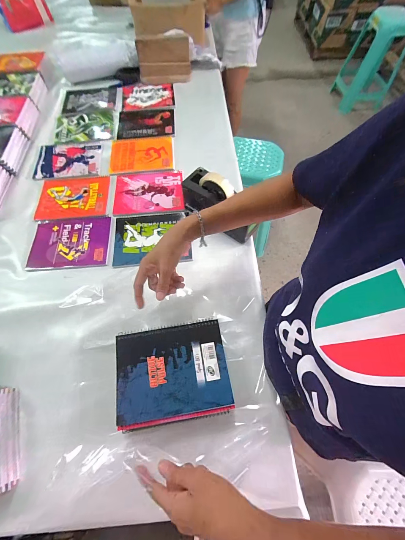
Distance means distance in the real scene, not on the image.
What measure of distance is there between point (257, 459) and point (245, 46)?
1.471 m

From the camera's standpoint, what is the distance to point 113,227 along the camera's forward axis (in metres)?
0.613

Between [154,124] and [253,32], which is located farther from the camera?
[253,32]

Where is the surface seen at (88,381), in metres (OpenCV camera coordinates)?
(-0.225, 0.220, 0.466)

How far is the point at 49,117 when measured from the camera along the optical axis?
796 millimetres

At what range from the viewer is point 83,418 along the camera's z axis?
0.433 metres

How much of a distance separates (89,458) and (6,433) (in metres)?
0.147

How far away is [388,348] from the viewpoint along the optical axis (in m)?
0.201

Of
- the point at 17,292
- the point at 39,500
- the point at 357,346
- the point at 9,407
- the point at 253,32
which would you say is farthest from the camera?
the point at 253,32

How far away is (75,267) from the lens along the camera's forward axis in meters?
0.569

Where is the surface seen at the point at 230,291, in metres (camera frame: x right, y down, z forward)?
(0.064, 0.050, 0.547)

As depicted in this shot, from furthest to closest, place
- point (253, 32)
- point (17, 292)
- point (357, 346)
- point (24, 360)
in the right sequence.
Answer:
point (253, 32) → point (17, 292) → point (24, 360) → point (357, 346)

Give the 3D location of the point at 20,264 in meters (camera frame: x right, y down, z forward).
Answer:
(-0.443, -0.014, 0.576)

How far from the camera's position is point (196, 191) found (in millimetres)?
560

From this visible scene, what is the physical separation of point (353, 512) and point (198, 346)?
0.583 meters

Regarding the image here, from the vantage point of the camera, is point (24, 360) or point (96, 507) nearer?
point (96, 507)

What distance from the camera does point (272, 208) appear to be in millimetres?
400

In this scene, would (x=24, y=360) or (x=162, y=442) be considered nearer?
(x=162, y=442)

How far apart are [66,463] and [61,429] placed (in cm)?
5.4

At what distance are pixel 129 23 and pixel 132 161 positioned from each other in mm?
781

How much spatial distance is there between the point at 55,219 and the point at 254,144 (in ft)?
2.902

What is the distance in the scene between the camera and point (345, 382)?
0.771 feet

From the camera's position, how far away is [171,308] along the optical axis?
516 mm
